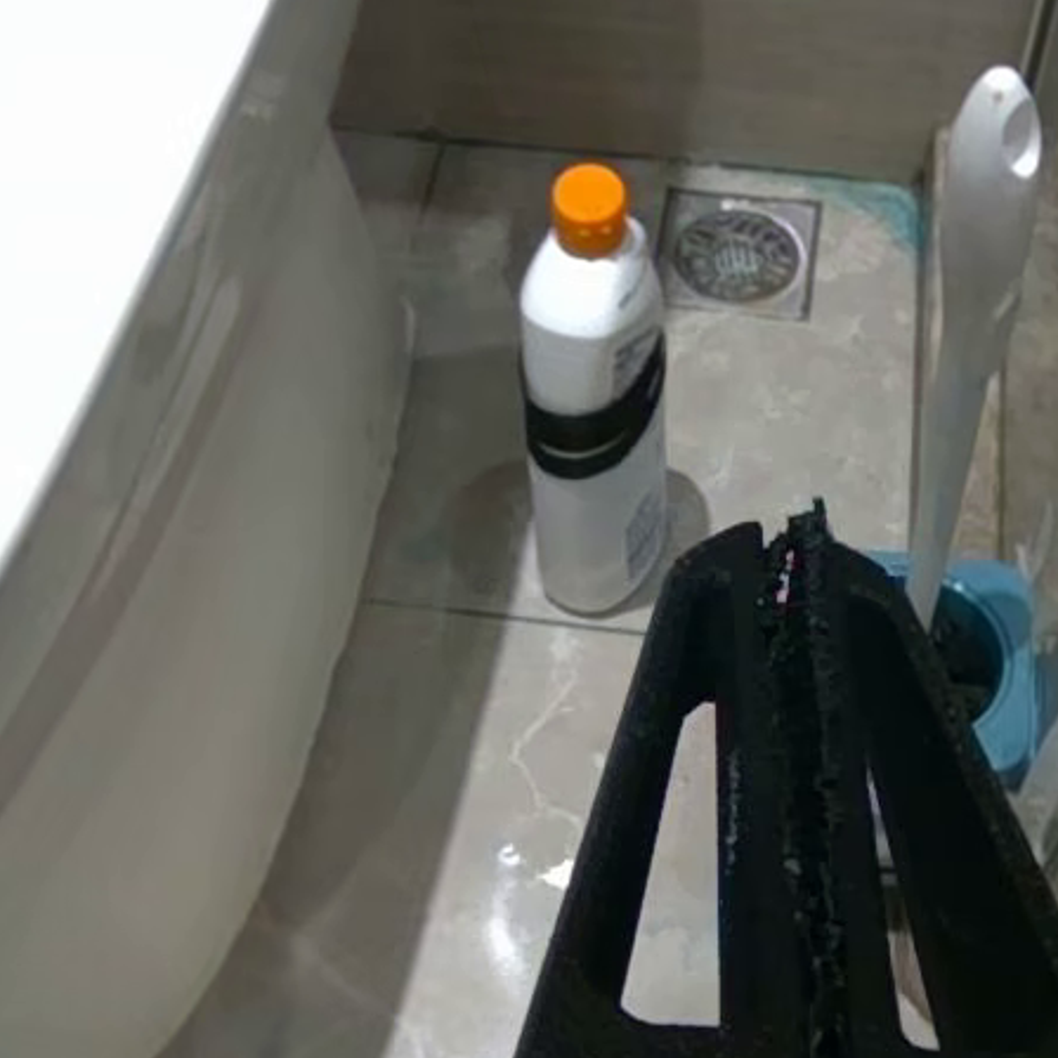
The bottle located at (593,291) sits 0.64 meters from the camera.
A gripper closing on the bottle located at (593,291) needs an opening of about 0.07 meters.
